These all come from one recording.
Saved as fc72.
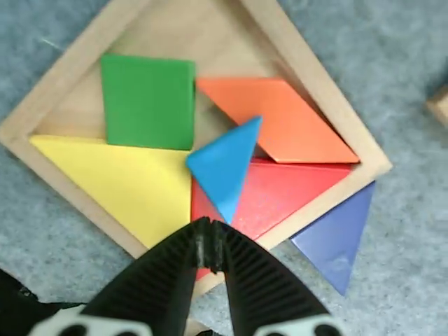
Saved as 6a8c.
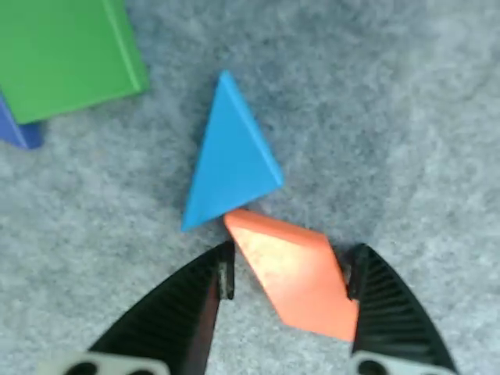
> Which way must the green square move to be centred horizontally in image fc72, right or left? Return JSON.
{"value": "right"}
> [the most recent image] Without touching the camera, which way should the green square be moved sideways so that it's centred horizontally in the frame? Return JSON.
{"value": "right"}
